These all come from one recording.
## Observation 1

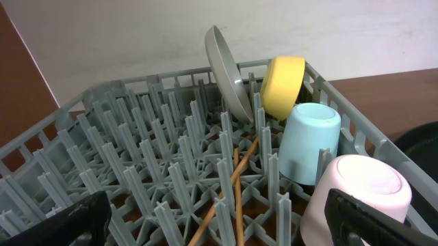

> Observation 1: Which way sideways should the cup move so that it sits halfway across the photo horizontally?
Left.
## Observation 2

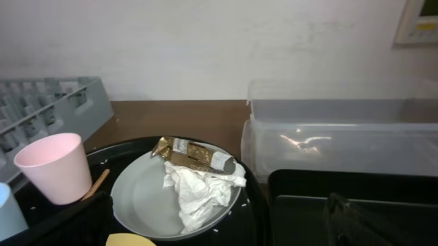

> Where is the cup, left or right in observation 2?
Left.
